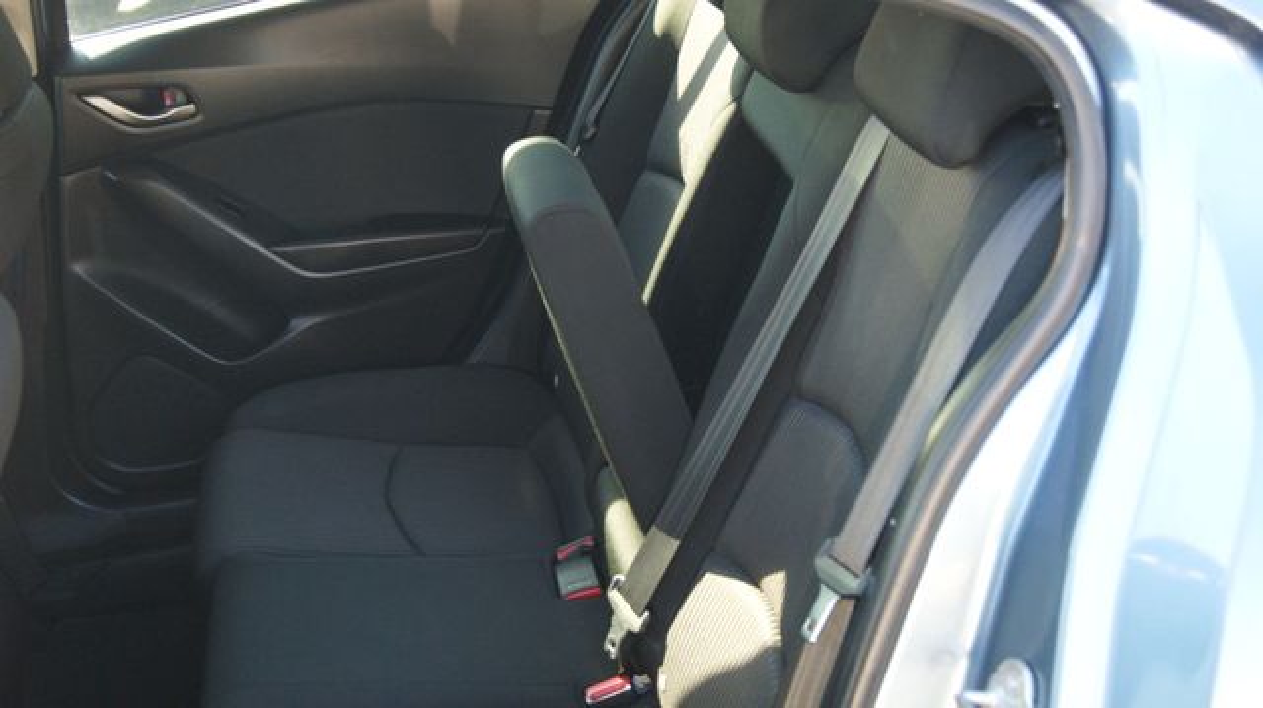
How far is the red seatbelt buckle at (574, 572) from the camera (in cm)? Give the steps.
Endpoints: (580, 538), (579, 599)
Physical size ≈ 7.7 cm
Apparent size = √((580 - 579)² + (599 - 538)²) = 61 px
Focal length ≈ 1500 px
Depth = focal length · physical size / apparent size = 1500 · 7.7 / 61 = 189.3 cm
